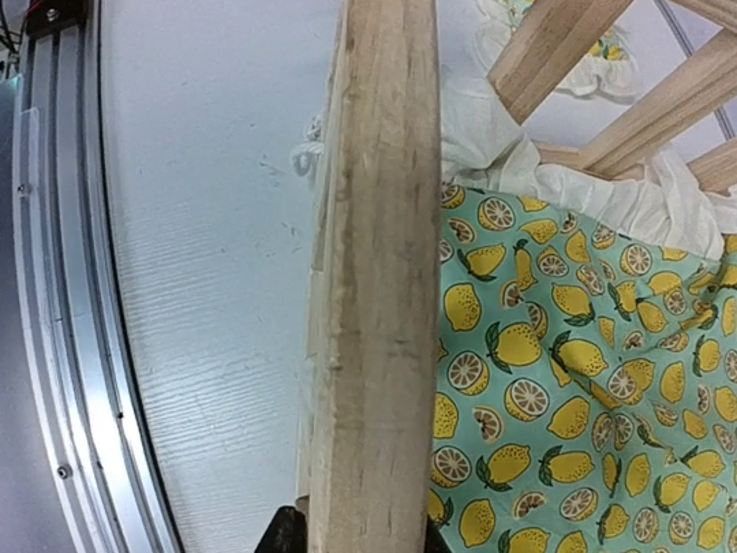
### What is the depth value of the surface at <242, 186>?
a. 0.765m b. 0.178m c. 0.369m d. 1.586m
c.

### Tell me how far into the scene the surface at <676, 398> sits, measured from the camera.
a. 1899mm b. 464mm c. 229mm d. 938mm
c.

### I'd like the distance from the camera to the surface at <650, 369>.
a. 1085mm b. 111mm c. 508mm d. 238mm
d.

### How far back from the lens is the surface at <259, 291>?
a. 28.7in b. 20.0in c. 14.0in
c.

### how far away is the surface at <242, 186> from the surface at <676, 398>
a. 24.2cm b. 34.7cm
b.

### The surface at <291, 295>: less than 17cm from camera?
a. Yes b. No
b.

